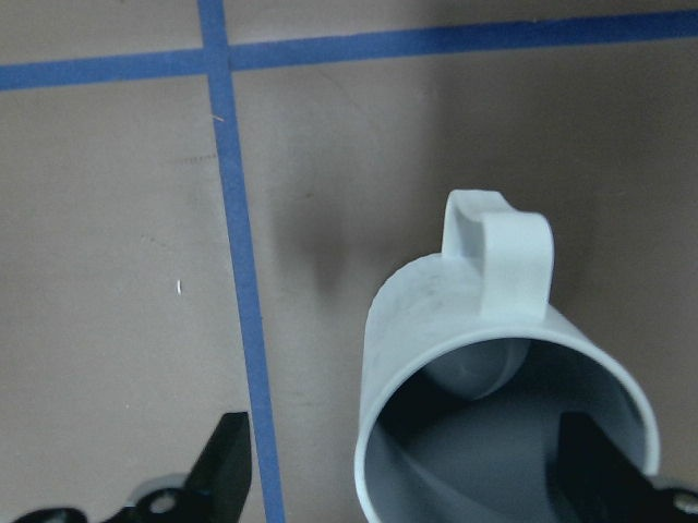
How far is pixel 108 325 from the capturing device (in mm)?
243

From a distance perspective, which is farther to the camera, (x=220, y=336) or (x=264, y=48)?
(x=220, y=336)

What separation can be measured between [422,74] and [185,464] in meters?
0.225

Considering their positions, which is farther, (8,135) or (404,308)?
(8,135)

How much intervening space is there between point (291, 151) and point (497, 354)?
0.128 m

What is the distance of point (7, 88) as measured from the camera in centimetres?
21.0

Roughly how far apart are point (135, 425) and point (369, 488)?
163mm

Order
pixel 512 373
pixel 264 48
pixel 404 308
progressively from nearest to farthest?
pixel 404 308
pixel 264 48
pixel 512 373

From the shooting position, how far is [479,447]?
0.660ft

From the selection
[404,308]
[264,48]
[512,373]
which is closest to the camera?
[404,308]

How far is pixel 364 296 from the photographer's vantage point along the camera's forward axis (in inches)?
9.28

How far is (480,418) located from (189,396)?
14.2 centimetres

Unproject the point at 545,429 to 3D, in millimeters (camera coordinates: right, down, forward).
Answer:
(71, 64, 193)

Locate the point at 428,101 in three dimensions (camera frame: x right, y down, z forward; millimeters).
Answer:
(28, -65, 208)

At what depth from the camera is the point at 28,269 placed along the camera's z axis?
9.25 inches

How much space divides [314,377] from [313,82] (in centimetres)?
13.7

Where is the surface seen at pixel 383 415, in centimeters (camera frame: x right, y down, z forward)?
(1.0, 6.3, 20.8)

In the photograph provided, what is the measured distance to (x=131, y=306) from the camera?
0.240m

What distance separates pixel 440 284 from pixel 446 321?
30 millimetres

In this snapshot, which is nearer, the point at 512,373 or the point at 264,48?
the point at 264,48

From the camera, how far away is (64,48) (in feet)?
0.671

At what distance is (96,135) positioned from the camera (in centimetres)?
21.5

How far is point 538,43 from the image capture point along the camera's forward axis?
0.657 feet
